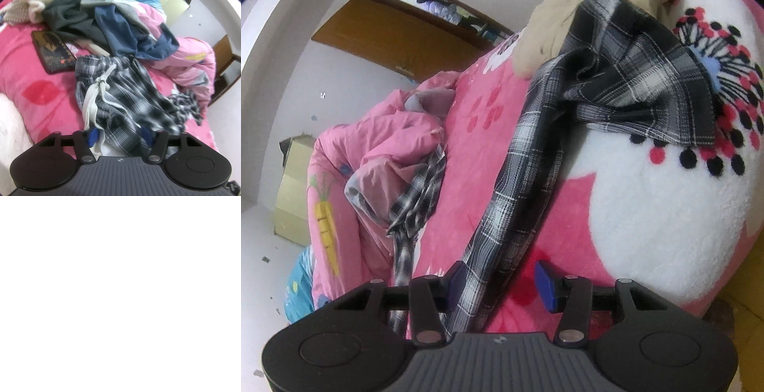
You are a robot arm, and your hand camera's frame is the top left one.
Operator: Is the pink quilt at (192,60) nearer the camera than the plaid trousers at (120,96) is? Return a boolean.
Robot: false
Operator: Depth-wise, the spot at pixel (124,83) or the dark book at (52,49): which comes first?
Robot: the dark book at (52,49)
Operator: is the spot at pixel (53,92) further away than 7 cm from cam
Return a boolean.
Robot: true
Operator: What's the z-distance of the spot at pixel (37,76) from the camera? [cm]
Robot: 13.5 cm
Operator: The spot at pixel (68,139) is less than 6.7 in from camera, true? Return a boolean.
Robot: true
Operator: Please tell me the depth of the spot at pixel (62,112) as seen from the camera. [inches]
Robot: 5.3 in
